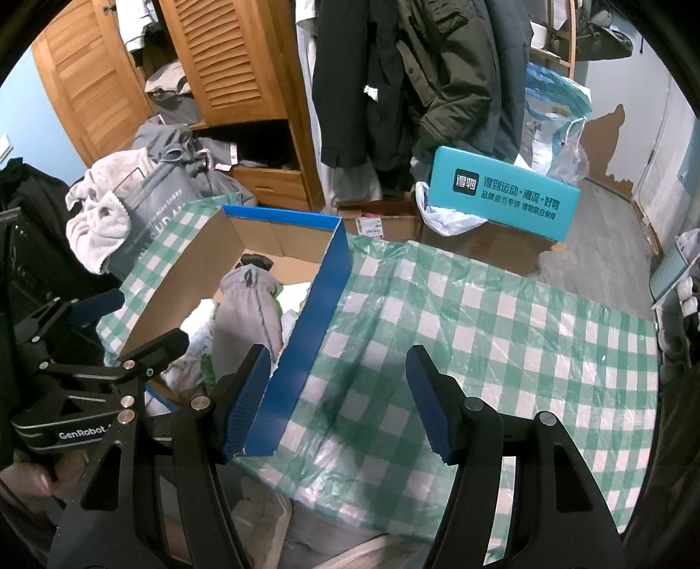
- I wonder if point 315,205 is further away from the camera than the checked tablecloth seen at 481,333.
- yes
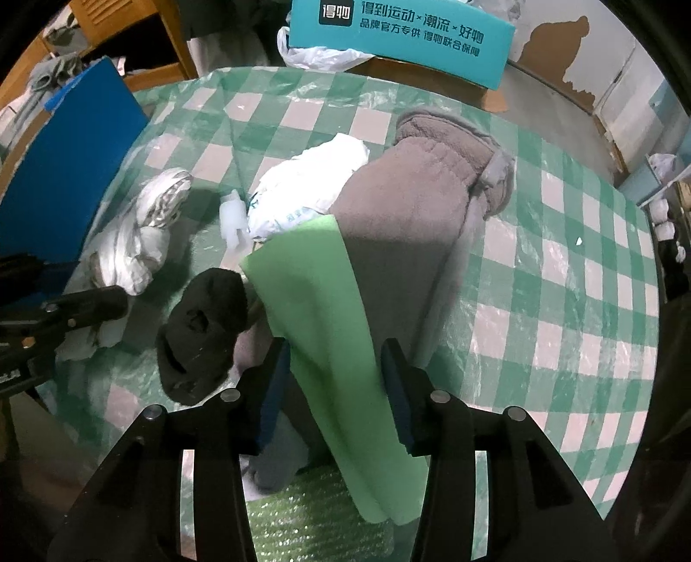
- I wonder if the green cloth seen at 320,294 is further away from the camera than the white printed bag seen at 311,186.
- no
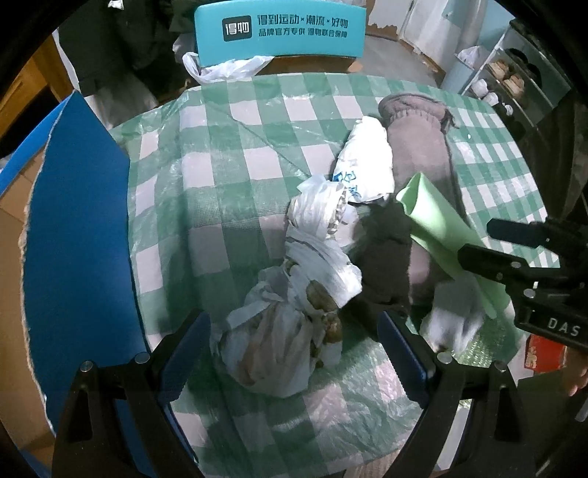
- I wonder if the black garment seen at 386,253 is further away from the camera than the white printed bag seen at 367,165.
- no
